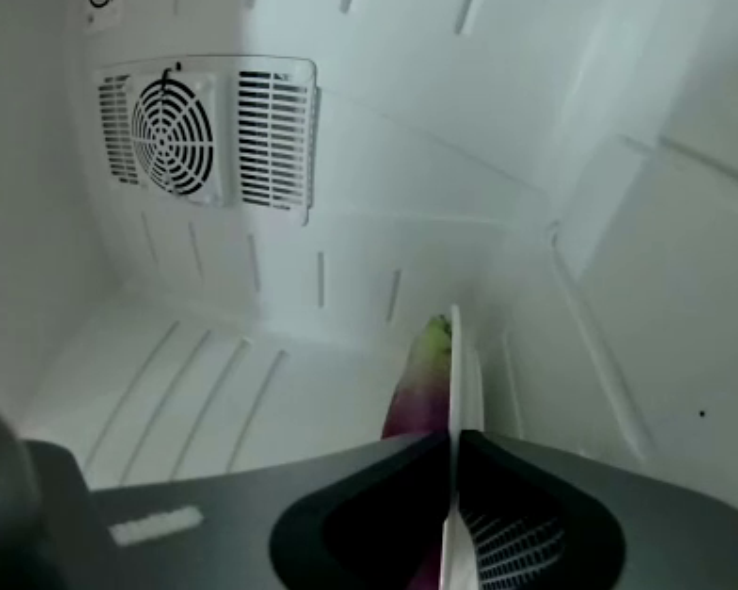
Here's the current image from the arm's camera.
ribbed fridge floor visible? Reply YES or NO. -> YES
please estimate depth for pixel (481, 170)
Report lengths in cm. No need to be exact. -> 16cm
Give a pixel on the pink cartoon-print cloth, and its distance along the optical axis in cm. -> This image doesn't seem to have a pink cartoon-print cloth in it.
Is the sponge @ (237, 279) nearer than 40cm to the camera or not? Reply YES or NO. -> I can't see the sponge here.
